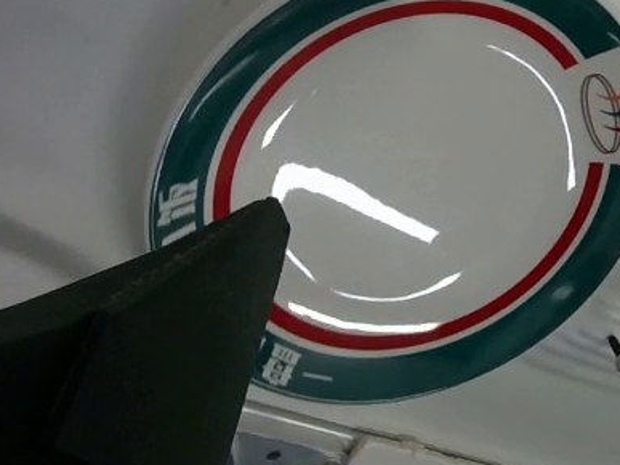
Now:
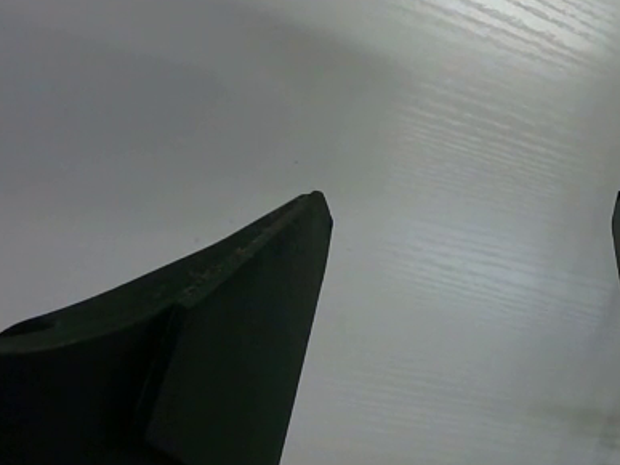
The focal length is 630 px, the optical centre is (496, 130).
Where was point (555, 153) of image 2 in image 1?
out of view
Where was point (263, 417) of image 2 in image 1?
on the gripper
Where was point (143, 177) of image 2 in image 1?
out of view
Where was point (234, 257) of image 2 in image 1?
on the gripper
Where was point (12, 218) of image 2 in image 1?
out of view
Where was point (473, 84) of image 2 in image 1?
out of view
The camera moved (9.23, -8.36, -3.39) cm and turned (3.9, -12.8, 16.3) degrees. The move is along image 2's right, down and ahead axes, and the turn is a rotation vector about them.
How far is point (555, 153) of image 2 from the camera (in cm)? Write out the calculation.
Same point in image 1: out of view, so can't triangulate
Depth ≈ 27.9 cm
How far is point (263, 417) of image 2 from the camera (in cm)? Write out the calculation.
Same point in image 1: it moves with the camera, so can't triangulate
Depth ≈ 10.9 cm
